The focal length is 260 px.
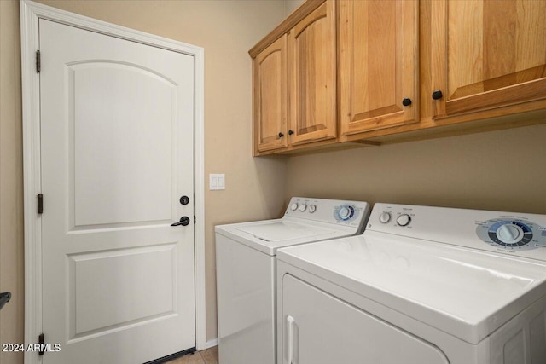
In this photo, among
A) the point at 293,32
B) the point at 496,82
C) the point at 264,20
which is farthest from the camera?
the point at 264,20

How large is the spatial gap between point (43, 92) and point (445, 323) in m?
2.00

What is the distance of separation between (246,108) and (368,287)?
169cm

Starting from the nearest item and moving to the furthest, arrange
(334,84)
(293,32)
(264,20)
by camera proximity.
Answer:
(334,84), (293,32), (264,20)

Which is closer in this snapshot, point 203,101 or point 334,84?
point 334,84

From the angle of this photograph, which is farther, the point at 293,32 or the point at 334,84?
the point at 293,32

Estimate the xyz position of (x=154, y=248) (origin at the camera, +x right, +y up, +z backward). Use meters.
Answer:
(-0.79, -0.44, -1.72)

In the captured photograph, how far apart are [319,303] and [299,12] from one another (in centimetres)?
157

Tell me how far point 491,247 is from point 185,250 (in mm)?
1680

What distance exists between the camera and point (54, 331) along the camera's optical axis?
4.73ft

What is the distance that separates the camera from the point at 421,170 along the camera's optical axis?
1.34 metres

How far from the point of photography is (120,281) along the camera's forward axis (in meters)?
1.61

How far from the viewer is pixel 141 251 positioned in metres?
1.68

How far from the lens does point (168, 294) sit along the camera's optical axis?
69.0 inches

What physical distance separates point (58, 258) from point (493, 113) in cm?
213

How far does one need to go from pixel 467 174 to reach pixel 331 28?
0.98 m

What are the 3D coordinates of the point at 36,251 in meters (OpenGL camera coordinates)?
(-1.28, -0.38, -1.39)

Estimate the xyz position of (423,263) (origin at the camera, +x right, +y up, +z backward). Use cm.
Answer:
(51, -28, -88)

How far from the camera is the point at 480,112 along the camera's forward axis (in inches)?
33.7

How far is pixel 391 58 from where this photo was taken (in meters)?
1.08

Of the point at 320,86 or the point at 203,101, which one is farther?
the point at 203,101

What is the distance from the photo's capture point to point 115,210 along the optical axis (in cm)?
160

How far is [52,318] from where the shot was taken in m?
1.44
